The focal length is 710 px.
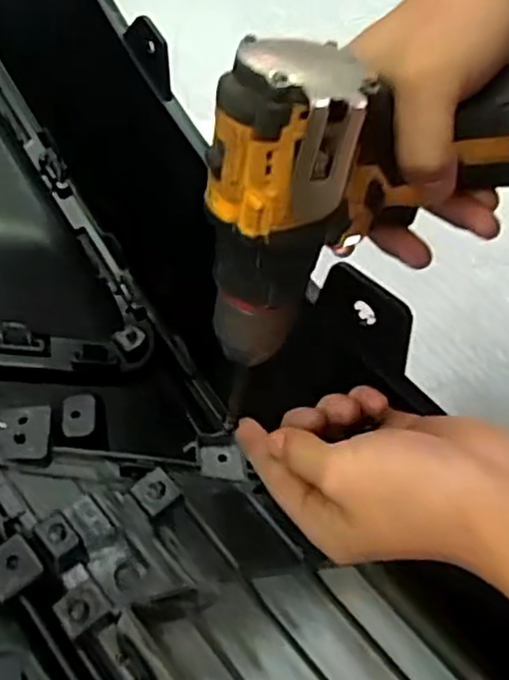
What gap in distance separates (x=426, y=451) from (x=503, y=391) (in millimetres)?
246

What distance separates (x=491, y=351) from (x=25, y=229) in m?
0.355

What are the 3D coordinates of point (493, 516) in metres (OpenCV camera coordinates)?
(0.095, 0.068, 0.299)

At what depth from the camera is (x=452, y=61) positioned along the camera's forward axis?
0.271 metres

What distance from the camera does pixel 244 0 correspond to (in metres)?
1.001

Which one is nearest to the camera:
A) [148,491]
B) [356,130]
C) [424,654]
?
[356,130]

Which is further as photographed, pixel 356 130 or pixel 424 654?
pixel 424 654

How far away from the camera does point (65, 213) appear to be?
18.37 inches

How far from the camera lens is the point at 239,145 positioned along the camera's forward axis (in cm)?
27.3

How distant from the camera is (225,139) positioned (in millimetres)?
279

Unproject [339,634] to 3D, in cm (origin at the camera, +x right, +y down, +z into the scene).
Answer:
(4.8, 16.5, 44.1)

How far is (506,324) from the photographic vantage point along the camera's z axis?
0.579m

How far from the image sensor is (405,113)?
0.275 meters

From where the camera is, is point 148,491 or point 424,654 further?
point 424,654

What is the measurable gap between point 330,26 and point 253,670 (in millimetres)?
882

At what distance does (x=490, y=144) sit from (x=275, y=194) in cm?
10.0

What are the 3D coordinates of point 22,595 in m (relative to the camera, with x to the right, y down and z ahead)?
(-0.110, 0.117, 0.355)

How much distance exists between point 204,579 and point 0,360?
17.2 cm

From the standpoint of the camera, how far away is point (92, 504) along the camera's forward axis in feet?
1.361

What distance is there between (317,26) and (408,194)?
0.804 meters

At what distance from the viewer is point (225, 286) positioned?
1.075 ft

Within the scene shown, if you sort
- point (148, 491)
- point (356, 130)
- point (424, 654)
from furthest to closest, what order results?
point (424, 654)
point (148, 491)
point (356, 130)
